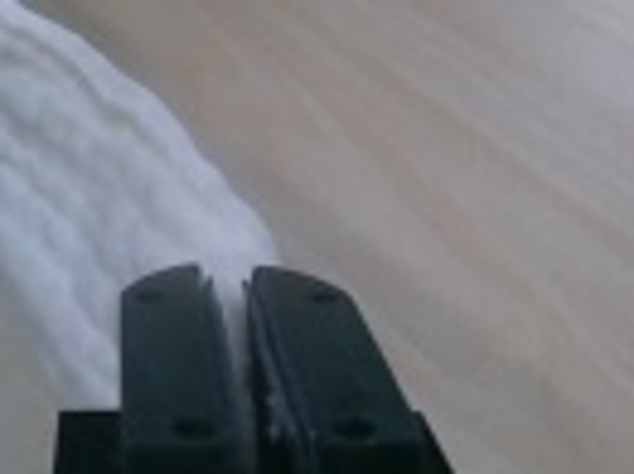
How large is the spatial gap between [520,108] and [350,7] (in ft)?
0.229

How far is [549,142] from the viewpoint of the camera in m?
0.292

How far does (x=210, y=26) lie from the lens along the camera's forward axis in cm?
34.0

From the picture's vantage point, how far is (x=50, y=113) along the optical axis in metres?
0.162

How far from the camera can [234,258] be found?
0.410 feet

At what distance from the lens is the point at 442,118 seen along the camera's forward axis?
0.991 ft

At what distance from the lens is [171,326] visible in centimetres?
9.2

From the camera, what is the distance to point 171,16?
13.56 inches

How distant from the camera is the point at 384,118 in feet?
0.995

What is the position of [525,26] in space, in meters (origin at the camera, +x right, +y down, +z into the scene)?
(0.059, -0.062, 0.329)

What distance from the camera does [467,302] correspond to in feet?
0.837

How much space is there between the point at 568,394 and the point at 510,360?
0.047ft

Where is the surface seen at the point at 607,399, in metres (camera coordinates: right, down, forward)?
(0.060, 0.035, 0.235)

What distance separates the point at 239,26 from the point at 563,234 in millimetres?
128

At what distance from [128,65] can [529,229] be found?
13.4 centimetres

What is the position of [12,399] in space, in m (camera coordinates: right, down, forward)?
(-0.072, 0.038, 0.239)
